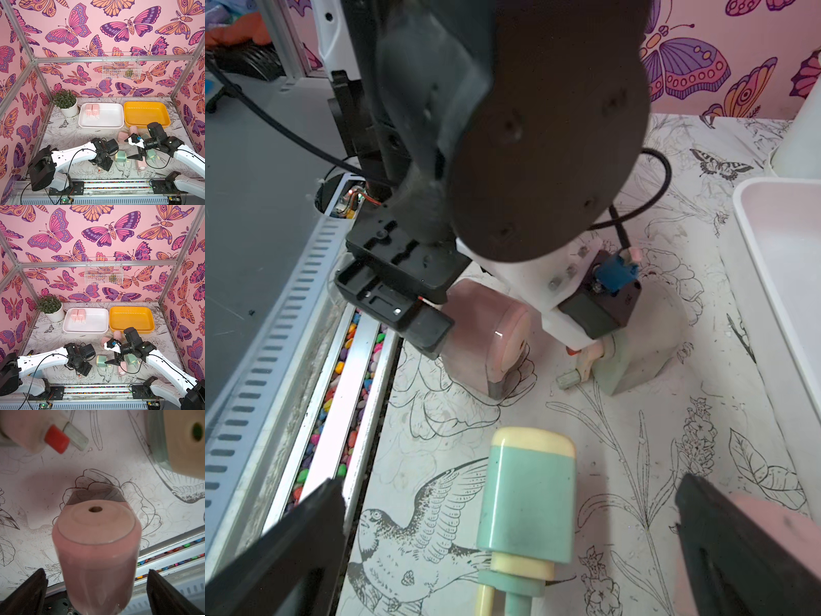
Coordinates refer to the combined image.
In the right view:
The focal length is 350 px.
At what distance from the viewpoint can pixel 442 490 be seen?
26.7 cm

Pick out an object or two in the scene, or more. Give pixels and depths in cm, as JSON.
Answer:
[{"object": "green sharpener", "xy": [529, 501], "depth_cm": 19.4}]

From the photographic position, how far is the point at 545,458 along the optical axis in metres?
0.206

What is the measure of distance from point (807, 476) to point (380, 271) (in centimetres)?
33.8

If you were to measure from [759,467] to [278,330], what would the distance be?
17.46 inches

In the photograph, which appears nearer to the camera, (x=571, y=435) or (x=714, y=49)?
(x=571, y=435)

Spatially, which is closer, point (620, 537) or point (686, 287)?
point (620, 537)

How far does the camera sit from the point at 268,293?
14.22 inches

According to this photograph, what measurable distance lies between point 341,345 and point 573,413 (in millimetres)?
226

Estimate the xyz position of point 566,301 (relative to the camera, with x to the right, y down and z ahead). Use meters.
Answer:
(0.028, -0.003, 0.180)

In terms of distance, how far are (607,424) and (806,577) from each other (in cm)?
24.3

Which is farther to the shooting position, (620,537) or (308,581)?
(620,537)

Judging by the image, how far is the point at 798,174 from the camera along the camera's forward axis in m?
0.454

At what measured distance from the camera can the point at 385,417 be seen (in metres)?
0.303

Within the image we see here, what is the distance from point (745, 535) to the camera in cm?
7.3

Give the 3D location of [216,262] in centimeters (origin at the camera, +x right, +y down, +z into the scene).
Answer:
(-32.7, -4.7, 38.0)

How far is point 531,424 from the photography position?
0.298 metres

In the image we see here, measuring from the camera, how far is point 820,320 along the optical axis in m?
0.364
